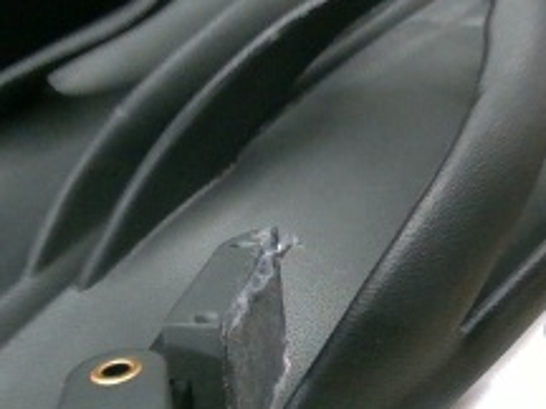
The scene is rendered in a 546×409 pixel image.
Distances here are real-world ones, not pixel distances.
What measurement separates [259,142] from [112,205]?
0.164 ft

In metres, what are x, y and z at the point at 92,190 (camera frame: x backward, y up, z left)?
(-0.178, 0.004, 0.053)

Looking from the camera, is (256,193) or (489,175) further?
(256,193)

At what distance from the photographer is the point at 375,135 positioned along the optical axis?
0.179m

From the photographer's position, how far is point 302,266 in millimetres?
156

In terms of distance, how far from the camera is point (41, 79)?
23.9 cm

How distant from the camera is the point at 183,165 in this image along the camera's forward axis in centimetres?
17.9

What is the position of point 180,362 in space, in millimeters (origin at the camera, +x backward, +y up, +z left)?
(-70, -20, 11)

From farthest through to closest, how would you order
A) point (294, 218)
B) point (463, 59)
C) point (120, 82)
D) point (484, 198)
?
point (120, 82) → point (463, 59) → point (294, 218) → point (484, 198)

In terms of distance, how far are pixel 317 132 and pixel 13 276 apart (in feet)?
0.344

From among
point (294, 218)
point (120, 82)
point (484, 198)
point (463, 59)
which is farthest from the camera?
point (120, 82)

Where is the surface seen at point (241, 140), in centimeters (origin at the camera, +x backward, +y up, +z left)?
(-18.7, 2.1, 1.0)

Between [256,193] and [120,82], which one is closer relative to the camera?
[256,193]

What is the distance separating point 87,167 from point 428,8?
135 mm

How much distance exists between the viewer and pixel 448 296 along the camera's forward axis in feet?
0.417

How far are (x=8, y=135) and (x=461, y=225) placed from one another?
0.183m

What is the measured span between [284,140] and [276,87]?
0.019 m

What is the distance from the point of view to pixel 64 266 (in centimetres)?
17.7

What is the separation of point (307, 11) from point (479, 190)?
0.317ft

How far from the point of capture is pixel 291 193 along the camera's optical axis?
0.173 metres

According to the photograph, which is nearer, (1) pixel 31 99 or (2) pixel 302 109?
(2) pixel 302 109

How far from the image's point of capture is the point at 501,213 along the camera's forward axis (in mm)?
128

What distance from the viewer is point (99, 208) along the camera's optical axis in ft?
0.589
